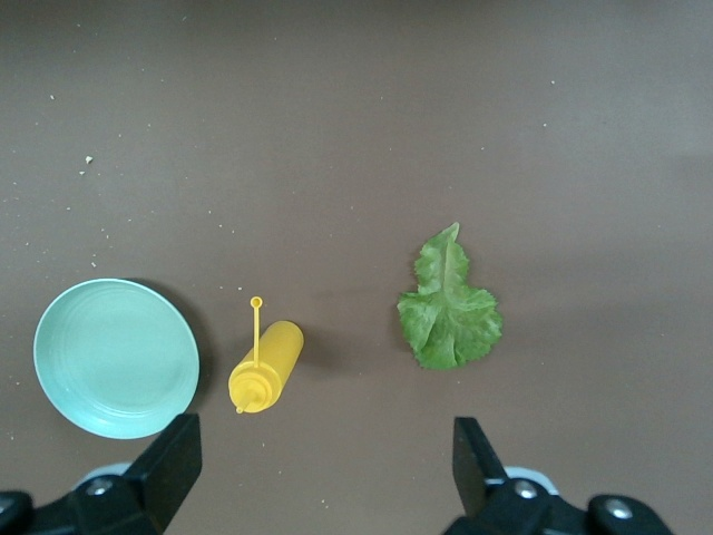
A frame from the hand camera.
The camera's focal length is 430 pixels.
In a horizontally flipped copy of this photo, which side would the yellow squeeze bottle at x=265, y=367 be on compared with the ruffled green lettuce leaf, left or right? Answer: right
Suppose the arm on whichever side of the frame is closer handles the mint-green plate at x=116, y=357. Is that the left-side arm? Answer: yes
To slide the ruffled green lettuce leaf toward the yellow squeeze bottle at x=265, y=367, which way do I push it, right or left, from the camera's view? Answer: left
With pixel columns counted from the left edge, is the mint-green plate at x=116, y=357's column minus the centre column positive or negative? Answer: negative
